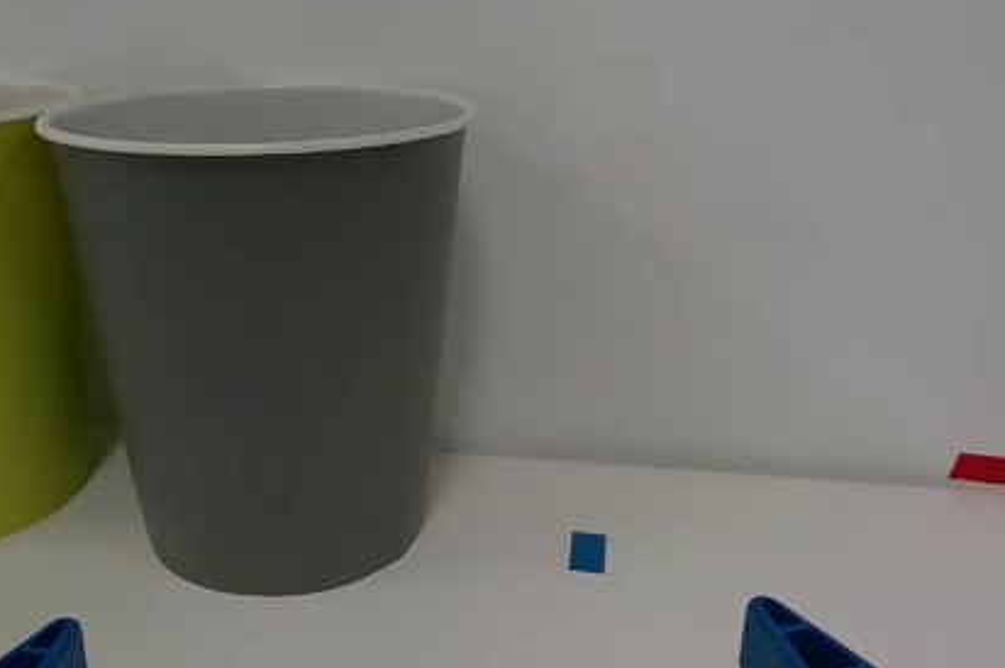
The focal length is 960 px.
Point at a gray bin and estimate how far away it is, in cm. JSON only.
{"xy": [271, 318], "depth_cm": 41.5}
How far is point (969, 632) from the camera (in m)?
0.46
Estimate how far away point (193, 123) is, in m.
0.55
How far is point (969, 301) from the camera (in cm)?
54.6
